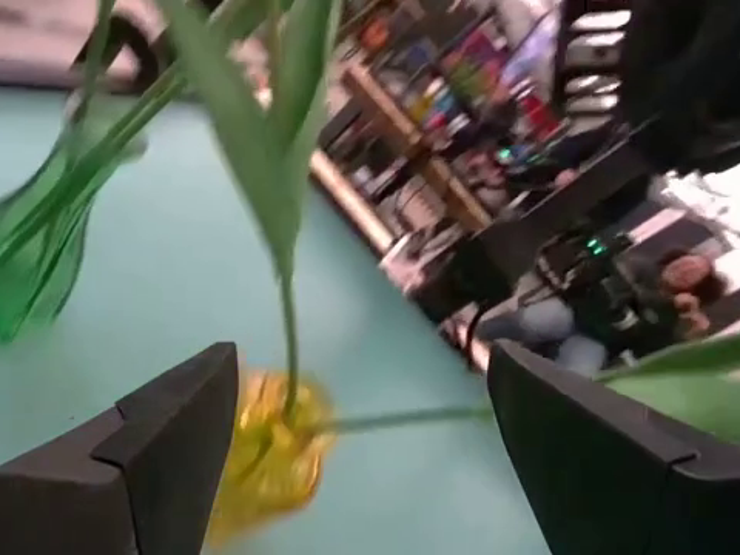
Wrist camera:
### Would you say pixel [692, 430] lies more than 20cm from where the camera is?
Nope

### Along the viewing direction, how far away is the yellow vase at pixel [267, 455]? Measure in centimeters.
22.0cm

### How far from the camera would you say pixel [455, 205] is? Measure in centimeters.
162.2cm

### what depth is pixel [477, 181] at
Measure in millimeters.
1772mm

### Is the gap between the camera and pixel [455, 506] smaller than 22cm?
Nope

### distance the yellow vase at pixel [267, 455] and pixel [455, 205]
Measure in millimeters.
1469mm

